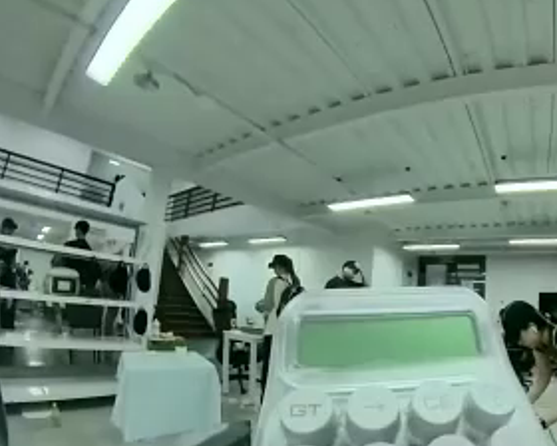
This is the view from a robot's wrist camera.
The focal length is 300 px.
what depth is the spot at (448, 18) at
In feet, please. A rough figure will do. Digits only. 5
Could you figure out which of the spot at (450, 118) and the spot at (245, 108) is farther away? spot at (245, 108)
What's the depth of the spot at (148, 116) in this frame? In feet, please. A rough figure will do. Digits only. 12
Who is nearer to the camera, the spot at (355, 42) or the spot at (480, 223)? spot at (355, 42)
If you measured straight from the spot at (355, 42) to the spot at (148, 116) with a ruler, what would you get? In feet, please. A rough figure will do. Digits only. 8
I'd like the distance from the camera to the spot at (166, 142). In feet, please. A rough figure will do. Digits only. 13
